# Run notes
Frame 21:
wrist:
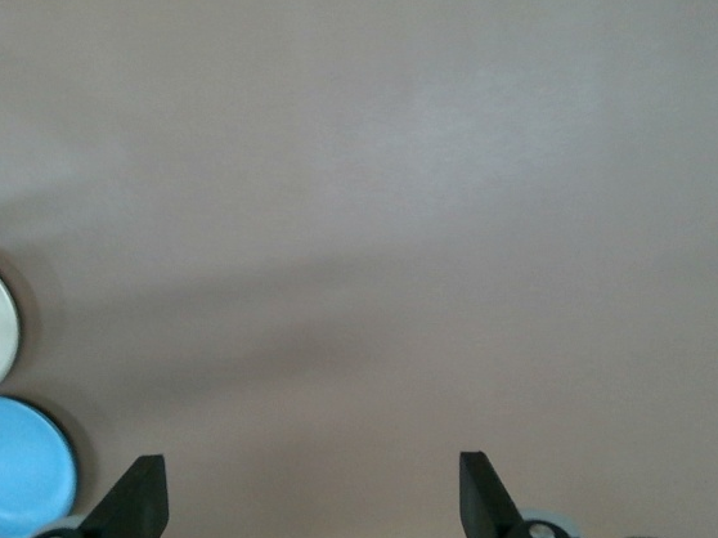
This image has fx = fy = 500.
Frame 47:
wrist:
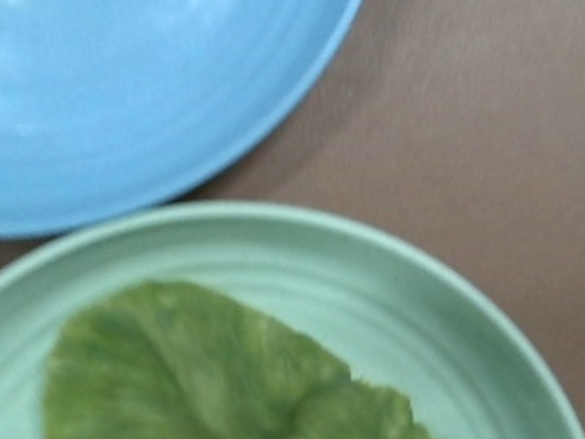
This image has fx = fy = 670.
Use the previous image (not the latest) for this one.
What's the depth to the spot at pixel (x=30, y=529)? Estimated at 63.5 centimeters.
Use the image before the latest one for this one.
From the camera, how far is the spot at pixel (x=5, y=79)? 57.8 centimeters or so.
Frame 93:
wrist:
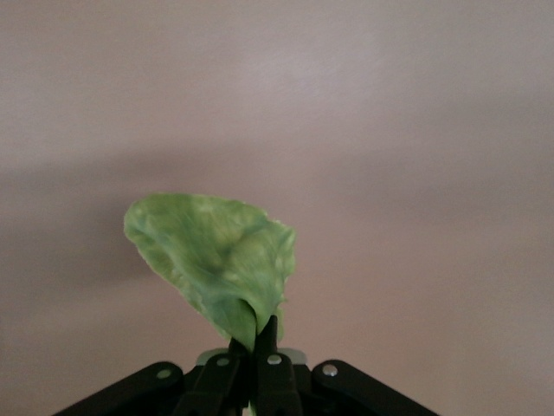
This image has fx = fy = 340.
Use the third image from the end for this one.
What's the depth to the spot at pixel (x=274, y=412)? 61.2 centimeters from the camera.
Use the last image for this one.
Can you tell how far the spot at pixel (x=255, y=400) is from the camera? 10.0 centimeters or so.
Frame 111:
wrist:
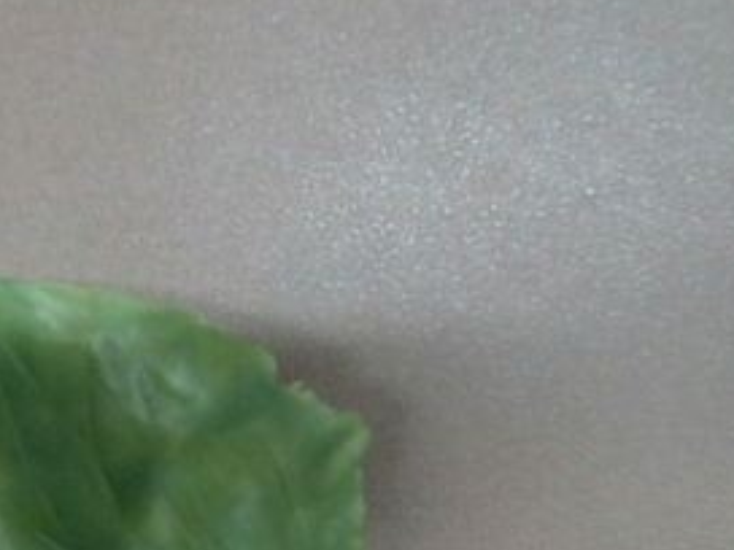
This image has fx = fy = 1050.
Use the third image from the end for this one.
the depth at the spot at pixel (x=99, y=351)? About 17.4 centimeters.
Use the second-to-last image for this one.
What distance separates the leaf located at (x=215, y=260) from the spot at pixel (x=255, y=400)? About 6.3 centimeters, straight-line.
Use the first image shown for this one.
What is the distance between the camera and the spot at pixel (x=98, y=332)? The spot at pixel (x=98, y=332) sits about 61.4 centimeters away.
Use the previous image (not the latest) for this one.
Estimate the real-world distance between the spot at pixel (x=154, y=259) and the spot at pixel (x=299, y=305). About 27.6 centimeters, straight-line.
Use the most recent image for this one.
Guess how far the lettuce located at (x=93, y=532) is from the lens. The lettuce located at (x=93, y=532) sits about 13.6 centimeters away.
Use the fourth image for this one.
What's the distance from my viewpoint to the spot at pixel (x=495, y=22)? 15.5 centimeters.
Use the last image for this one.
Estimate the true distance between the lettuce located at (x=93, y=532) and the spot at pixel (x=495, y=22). Around 9.1 centimeters, point to point.
